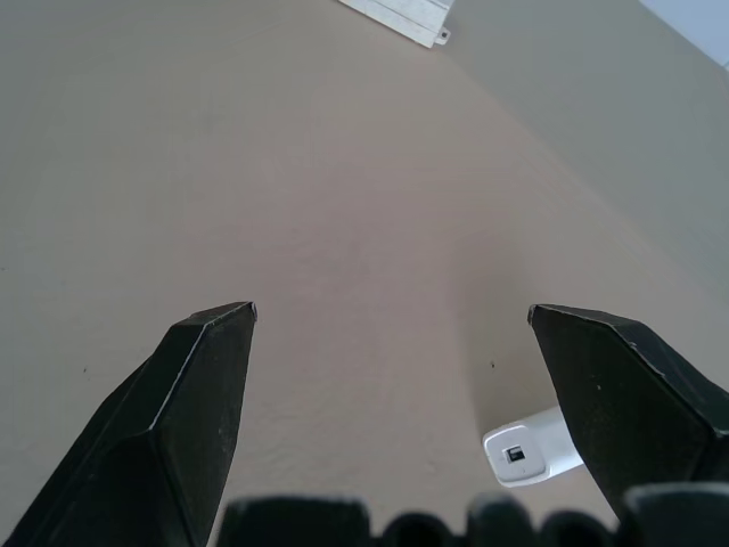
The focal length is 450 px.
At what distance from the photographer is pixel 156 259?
8.23 inches

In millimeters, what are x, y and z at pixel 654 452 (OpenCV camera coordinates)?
(44, 27, 66)

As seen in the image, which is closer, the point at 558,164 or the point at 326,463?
the point at 326,463

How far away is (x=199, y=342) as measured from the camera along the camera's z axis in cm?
7.4

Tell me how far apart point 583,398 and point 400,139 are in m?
0.262

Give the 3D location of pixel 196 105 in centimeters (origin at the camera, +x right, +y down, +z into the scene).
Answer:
(-9.7, -10.0, 26.6)

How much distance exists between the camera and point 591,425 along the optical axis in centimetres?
8.1

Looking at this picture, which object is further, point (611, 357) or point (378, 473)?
point (378, 473)

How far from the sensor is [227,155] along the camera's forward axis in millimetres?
255

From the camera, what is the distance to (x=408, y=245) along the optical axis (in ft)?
0.876

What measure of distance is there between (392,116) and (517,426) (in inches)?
8.93

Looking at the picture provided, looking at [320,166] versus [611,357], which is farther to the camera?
[320,166]

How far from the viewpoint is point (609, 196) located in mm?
372

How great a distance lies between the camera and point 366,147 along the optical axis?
0.299 m

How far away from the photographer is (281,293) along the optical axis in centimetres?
22.2

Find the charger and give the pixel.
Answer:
(533,447)

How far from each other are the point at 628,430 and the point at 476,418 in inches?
6.33

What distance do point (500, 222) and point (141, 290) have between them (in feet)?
0.740
